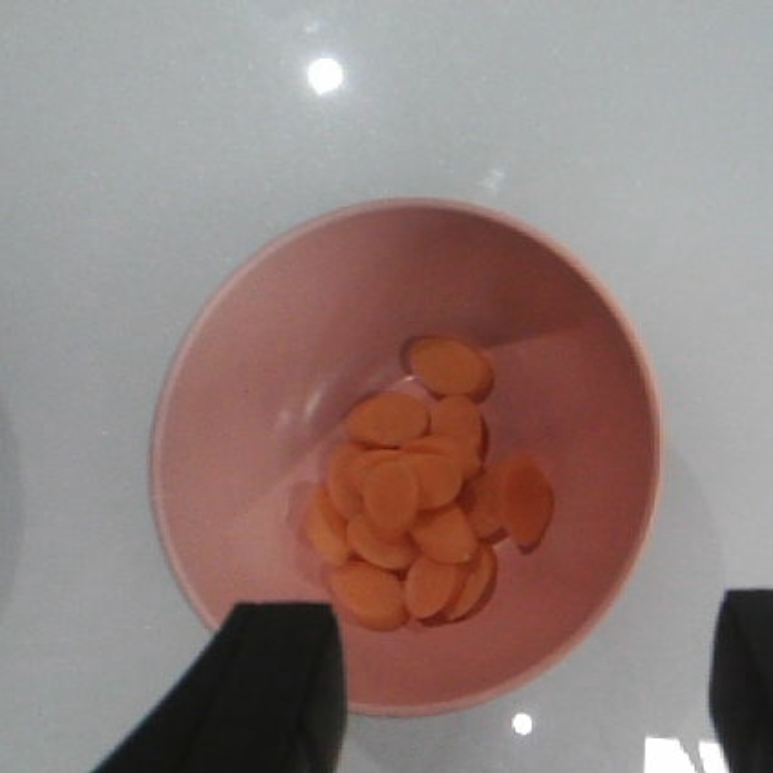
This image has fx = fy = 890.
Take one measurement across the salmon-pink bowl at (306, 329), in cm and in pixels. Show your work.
Actual span ≈ 13.8 cm
Edge pixels: (195, 325), (627, 577)
Apparent span = √((627 − 195)² + (577 − 325)²) = 500 px
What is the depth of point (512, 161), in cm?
30.7
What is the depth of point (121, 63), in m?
0.33
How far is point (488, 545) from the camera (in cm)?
28.1
